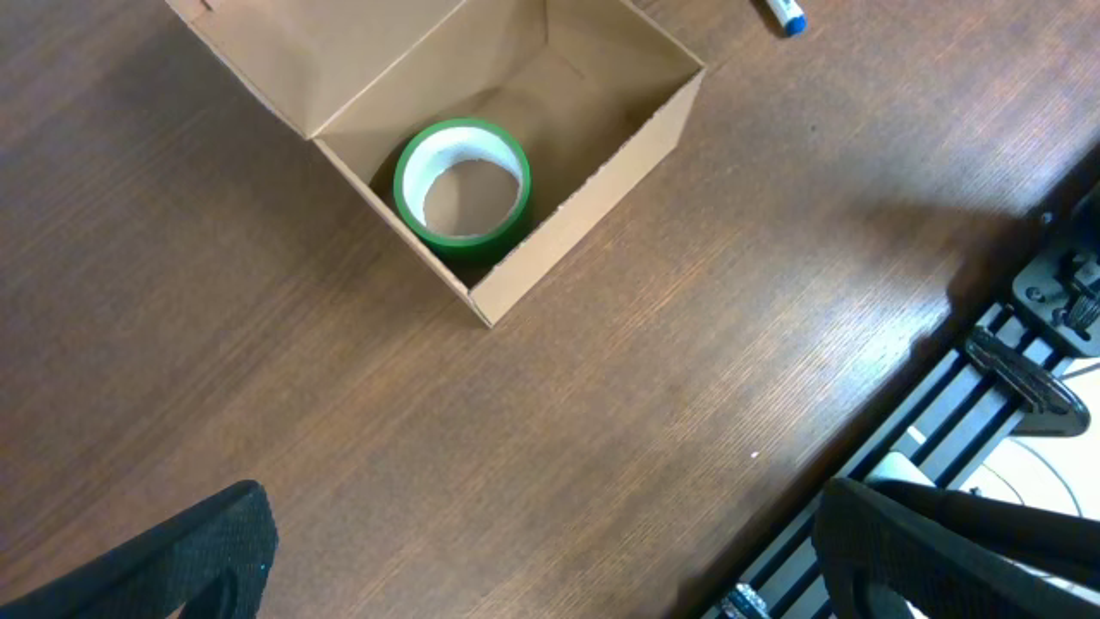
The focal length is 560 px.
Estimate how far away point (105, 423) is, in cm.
38.9
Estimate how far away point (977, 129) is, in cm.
41.1
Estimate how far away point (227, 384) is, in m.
0.39
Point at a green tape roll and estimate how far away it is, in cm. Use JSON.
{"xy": [459, 140], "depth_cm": 38.5}
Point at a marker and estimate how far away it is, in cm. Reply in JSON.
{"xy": [793, 28], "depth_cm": 42.3}
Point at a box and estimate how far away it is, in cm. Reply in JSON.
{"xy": [568, 69], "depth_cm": 43.1}
